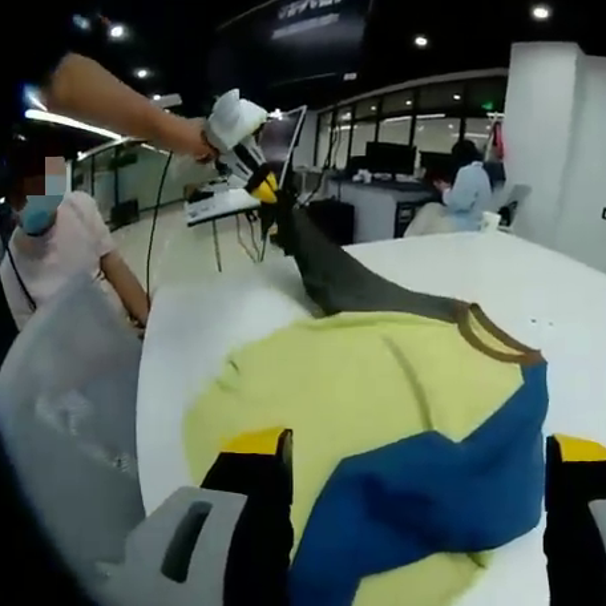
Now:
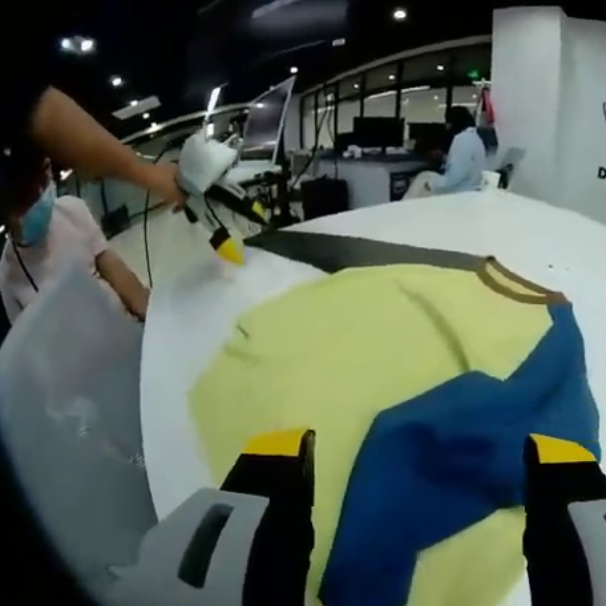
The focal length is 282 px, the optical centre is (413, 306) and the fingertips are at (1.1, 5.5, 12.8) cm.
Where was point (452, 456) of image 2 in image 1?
[398, 505]
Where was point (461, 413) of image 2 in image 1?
[411, 470]
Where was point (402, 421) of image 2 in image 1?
[359, 470]
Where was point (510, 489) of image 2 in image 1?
[445, 539]
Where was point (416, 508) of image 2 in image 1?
[364, 543]
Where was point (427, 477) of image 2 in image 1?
[375, 519]
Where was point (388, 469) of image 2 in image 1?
[344, 508]
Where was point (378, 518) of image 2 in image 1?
[332, 547]
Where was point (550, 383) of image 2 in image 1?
[498, 450]
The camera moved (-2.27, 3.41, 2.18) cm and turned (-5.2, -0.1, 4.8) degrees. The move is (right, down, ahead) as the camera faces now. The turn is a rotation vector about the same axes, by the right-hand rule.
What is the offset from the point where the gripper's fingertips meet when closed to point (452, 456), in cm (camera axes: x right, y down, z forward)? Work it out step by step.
Match in image 1: (398, 505)
Lens distortion: too large to triangulate
Depth by eye ≈ 15.2 cm
Right of the camera ≈ 2.4 cm
Down from the camera ≈ 9.0 cm
From the fingertips = (right, down, depth) - fingertips = (2.4, 9.0, 15.2) - (1.1, 5.5, 12.8) = (1.3, 3.5, 2.4) cm
Would closing now pinch that exact spot? no
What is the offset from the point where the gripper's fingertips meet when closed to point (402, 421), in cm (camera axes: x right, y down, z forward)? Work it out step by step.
Match in image 1: (359, 470)
Lens distortion: too large to triangulate
Depth by eye ≈ 17.0 cm
Right of the camera ≈ -0.7 cm
Down from the camera ≈ 7.4 cm
From the fingertips = (right, down, depth) - fingertips = (-0.7, 7.4, 17.0) - (1.1, 5.5, 12.8) = (-1.8, 1.9, 4.2) cm
Would closing now pinch that exact spot? no
